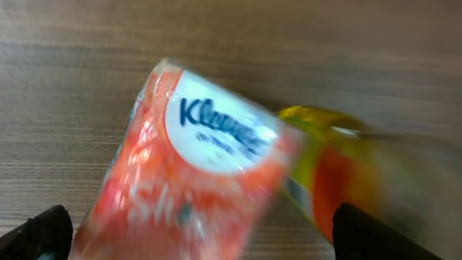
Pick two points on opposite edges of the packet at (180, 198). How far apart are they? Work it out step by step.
Actual size ≈ 5.2 cm
Endpoints: (113, 164), (249, 234)
Size in the image = sqrt((249 - 113)^2 + (234 - 164)^2) = 153 px
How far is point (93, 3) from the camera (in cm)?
17.7
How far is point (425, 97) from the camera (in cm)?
21.4
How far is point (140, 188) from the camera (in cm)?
8.5
